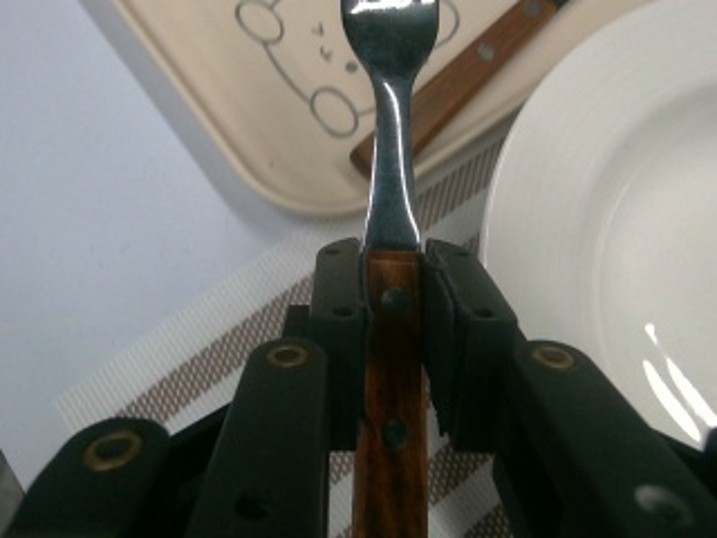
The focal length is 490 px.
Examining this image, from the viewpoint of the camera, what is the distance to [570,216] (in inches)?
5.38

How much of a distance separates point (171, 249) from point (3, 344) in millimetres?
57

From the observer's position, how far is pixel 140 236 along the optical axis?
0.519 feet

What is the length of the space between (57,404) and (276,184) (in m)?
0.10

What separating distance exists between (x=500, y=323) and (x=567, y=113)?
0.10 metres

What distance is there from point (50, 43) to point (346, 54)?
107 millimetres

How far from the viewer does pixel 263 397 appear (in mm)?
61

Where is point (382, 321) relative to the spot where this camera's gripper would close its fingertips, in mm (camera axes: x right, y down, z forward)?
(-3, 3, -23)

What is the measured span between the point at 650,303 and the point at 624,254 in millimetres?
17

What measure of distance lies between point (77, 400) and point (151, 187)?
71mm

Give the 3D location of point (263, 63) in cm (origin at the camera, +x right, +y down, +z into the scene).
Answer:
(-3.4, -7.3, 17.3)

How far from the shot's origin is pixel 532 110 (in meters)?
0.14

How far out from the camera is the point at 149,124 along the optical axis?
168 mm

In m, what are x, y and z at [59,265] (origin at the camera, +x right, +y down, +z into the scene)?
(-0.096, -0.001, 0.154)

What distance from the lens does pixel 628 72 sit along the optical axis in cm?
14.7

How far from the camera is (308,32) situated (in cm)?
17.8

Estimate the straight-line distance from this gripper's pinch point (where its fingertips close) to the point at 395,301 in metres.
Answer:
0.02

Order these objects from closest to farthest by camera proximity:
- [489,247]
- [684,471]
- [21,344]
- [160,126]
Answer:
[684,471] → [489,247] → [21,344] → [160,126]

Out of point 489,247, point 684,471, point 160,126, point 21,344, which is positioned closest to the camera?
point 684,471

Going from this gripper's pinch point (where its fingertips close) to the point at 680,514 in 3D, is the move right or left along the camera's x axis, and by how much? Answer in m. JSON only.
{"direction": "right", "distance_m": 0.022}

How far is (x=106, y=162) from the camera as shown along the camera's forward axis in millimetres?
164

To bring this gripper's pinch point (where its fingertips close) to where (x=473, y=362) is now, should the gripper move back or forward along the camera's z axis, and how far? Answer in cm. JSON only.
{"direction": "back", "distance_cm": 3.9}

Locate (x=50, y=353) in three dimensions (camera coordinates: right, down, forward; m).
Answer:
(-0.095, 0.026, 0.147)

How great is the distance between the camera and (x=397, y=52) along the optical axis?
100 millimetres

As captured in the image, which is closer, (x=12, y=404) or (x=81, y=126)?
(x=12, y=404)

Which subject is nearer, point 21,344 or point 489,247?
point 489,247

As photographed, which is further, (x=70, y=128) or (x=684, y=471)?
(x=70, y=128)
